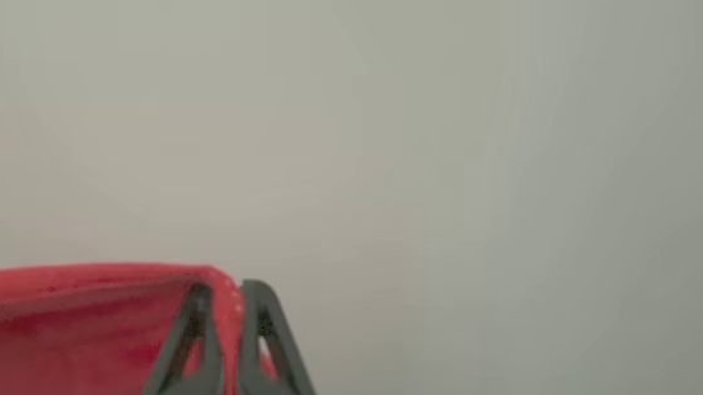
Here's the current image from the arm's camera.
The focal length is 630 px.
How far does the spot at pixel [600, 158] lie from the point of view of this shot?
41.1 centimetres

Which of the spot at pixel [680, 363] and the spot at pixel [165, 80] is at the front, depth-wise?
the spot at pixel [165, 80]

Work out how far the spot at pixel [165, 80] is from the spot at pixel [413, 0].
15.9 centimetres

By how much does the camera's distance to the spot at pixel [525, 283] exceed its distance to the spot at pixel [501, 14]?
6.3 centimetres

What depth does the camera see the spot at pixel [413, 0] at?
37.6 centimetres

